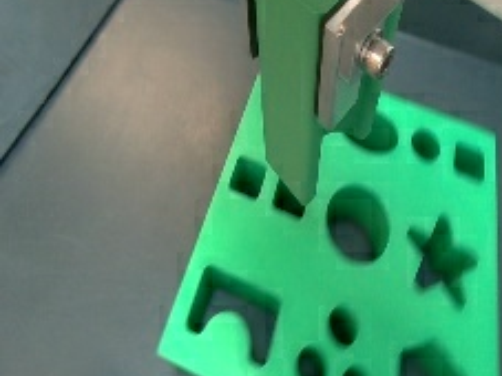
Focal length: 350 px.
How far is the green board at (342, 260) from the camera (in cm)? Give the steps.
Real size ≈ 23.6 cm
Opposite edges: (196, 246), (496, 276)
Size in the image = √((496 - 196)² + (276 - 246)²) = 301 px
Distance from the camera = focal length · real size / size in the image = 350 · 23.6 / 301 = 27.4 cm
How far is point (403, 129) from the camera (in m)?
0.32
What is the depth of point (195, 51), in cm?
42.4
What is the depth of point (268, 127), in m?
0.17
